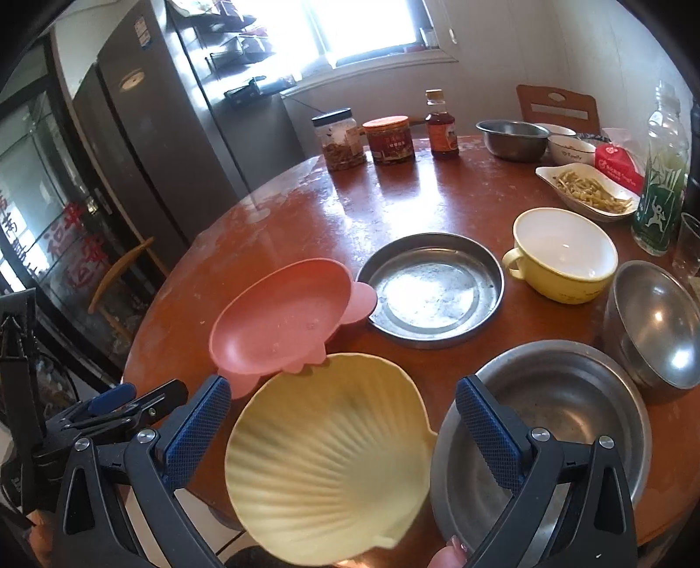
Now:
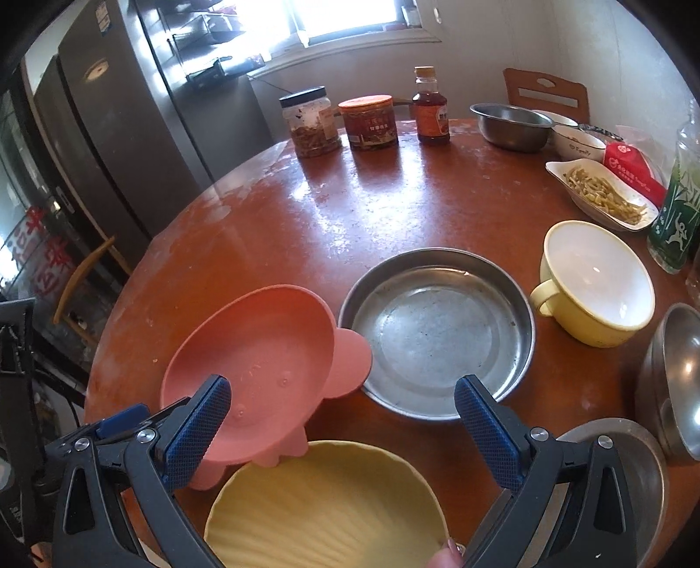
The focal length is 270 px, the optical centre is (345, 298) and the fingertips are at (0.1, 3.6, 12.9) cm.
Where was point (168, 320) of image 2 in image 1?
[213, 293]
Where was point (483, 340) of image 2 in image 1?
[467, 297]
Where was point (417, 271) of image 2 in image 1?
[418, 251]
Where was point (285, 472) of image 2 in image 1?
[306, 381]
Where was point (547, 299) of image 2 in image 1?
[515, 262]
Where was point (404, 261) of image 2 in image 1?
[407, 242]
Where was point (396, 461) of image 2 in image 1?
[391, 367]
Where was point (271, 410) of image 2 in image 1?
[299, 344]
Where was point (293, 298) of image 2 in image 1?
[321, 266]
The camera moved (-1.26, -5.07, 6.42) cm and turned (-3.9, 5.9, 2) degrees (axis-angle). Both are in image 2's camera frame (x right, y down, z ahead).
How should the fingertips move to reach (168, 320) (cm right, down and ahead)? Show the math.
Same point in image 1: (213, 293)
Lens distortion: too large to triangulate
Depth by eye ≈ 27.3 cm
Right of the camera ≈ -21.2 cm
Down from the camera ≈ 2.6 cm
Offset = (right, down, depth) - fingertips = (-21.2, 2.6, 27.3) - (0.1, 3.6, 12.9) = (-21.3, -1.0, 14.4) cm
Would closing now pinch that exact spot? no
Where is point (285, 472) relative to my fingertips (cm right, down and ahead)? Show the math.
Same point in image 1: (306, 381)
Lens distortion: too large to triangulate
Depth by eye ≈ 13.1 cm
Right of the camera ≈ -3.5 cm
Down from the camera ≈ 10.2 cm
Offset = (right, down, depth) - fingertips = (-3.5, 10.2, 13.1) - (0.1, 3.6, 12.9) = (-3.6, 6.6, 0.2) cm
Would closing now pinch that exact spot? no
